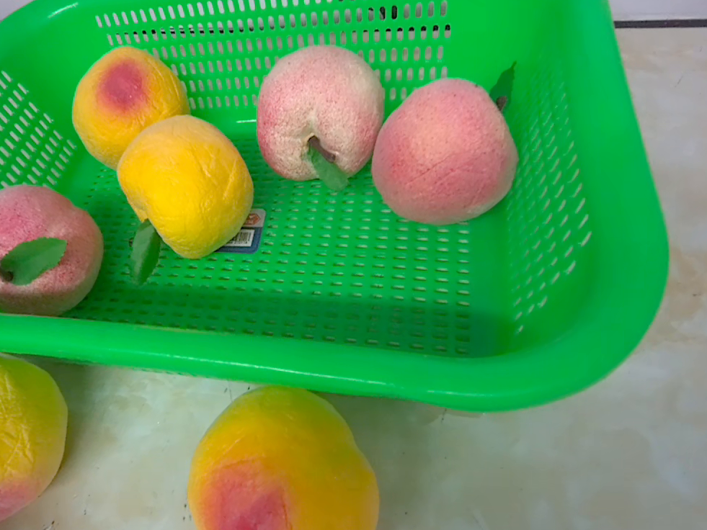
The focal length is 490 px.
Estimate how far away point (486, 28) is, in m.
0.290
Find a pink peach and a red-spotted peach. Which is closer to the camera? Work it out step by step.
Pink peach: at (20, 214), depth ≈ 27.0 cm
Red-spotted peach: at (442, 152), depth ≈ 24.5 cm
Depths: 24.5 < 27.0
Answer: red-spotted peach
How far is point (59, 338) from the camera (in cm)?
18.9
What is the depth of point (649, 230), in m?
0.166
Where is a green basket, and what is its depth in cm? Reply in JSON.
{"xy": [486, 314], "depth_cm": 26.2}
